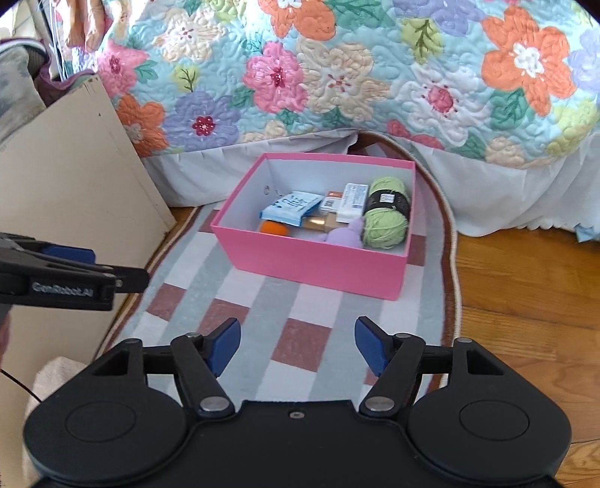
Point (x=294, y=53) — depth, in inches? Roughly is fine.
=> roughly 14 in
Depth of point (x=465, y=262) from the viewer, in inches? Roughly is fine.
=> roughly 16 in
Depth estimate for point (x=201, y=402), please. Answer in inches. Roughly is fine.
=> roughly 2 in
What is the distance between the camera and point (x=191, y=299), in inches? Roughly is fine.
=> roughly 18 in
What distance is point (x=286, y=298) from the camera at, in inches? Roughly is fine.
=> roughly 17 in
What depth does the camera see point (x=222, y=99) at, in inches? Roughly is fine.
=> roughly 19 in
Camera-to-point (x=338, y=224) range, in inches? Roughly is fine.
=> roughly 18 in
